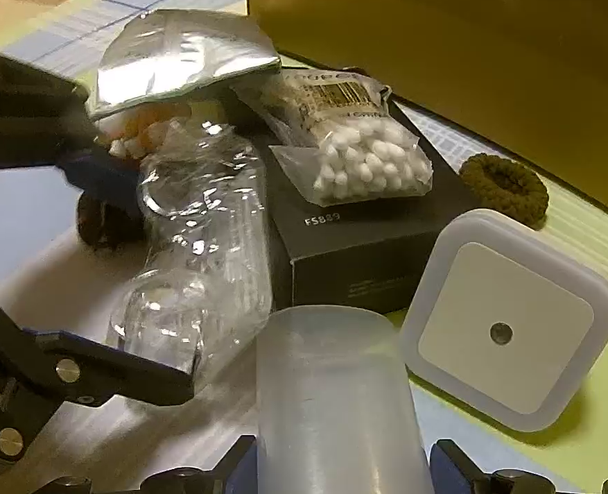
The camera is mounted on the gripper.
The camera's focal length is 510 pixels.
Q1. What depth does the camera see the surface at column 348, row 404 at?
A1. Depth: 12.6 centimetres.

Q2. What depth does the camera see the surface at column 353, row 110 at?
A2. Depth: 17.4 centimetres.

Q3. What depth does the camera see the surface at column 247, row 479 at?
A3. Depth: 11.1 centimetres.

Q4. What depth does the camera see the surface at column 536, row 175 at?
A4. Depth: 24.6 centimetres.

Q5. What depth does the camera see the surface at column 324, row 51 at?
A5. Depth: 32.7 centimetres.

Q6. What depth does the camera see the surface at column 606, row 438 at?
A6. Depth: 16.1 centimetres.

